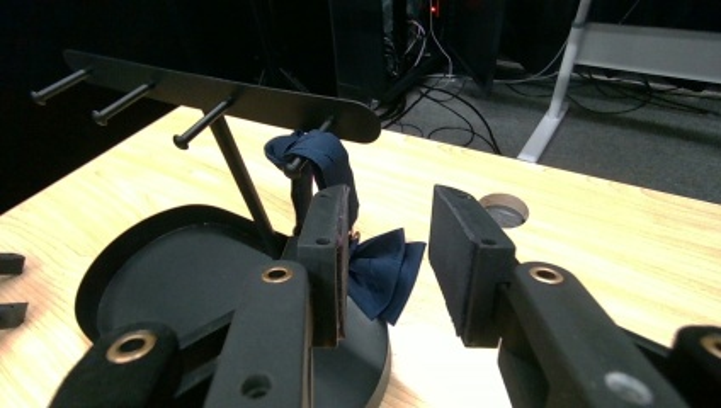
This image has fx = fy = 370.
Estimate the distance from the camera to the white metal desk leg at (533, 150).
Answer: Roughly 135.2cm
